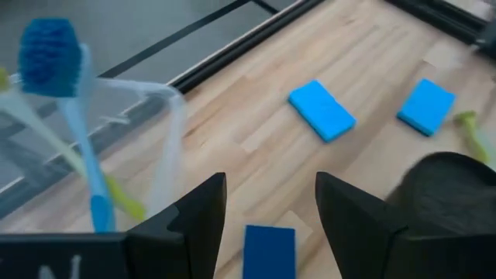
Someone behind the camera has a finger on the blue brush at (x=54, y=58). Should I tell them to slide it right or left to reach the blue sponge at (x=428, y=105)?

Right.

To push the blue brush at (x=54, y=58) off the farther of the photo's left and right edges, which side of it do I poke, right or left?

Left.

If the two objects were actually the same size, which would look smaller in the image, the blue sponge at (x=428, y=105) or the blue brush at (x=54, y=58)?

The blue sponge.

Were both items moved onto the same ray from the camera without changing their distances, which would be the occluded one, the blue sponge at (x=428, y=105) or the blue brush at (x=54, y=58)?

The blue sponge.

